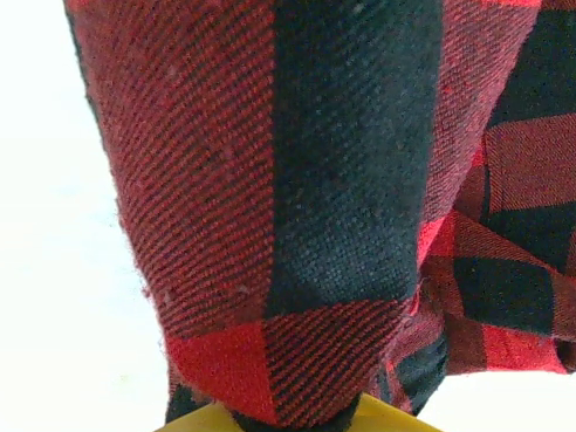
Prompt: closer one? pixel 15,24 / pixel 55,324
Response: Pretty sure it's pixel 15,24.

Prompt: Range to pixel 158,379 in centimeters?
Response: Roughly 25.9 cm.

Prompt: What is the depth value of pixel 182,150 in centimeters?
Response: 5.3 cm.

